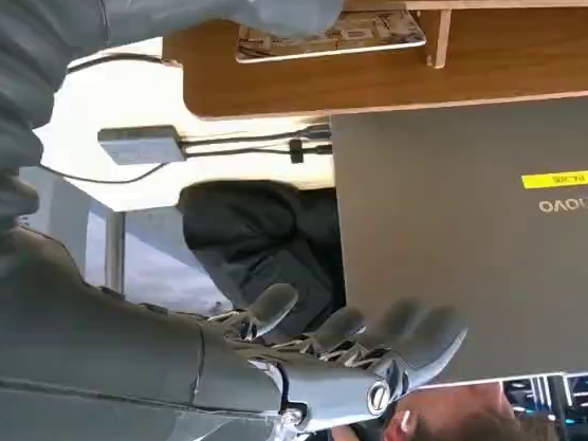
**Estimate how far from the lens the point at (151, 49) is. A rough figure will do. Write numbers in words.**
thirty-five centimetres

**which one closer to camera, the point at (551, 230) or the point at (476, 15)?**
the point at (476, 15)

**Tell which is farther away: the point at (121, 189) or the point at (464, 164).**
the point at (121, 189)

**What depth would a depth sensor at the camera report for the point at (538, 177)? A rough figure will do. Write numbers in words.**
thirty-five centimetres

**Camera distance of the point at (422, 208)? A rough figure will do. Write numbers in words.**
thirty-four centimetres

**How far does the point at (121, 189) sit from the point at (422, 208)? A rough figure will do. Write numbers in words.**
thirty-nine centimetres

